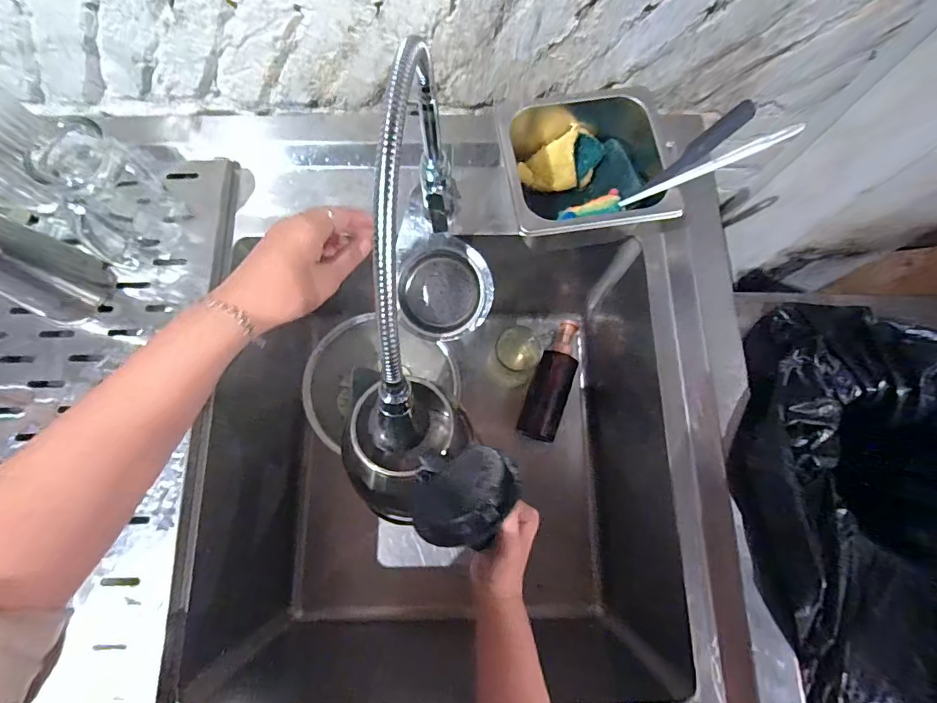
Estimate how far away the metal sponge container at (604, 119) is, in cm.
53.1
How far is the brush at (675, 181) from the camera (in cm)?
47.9
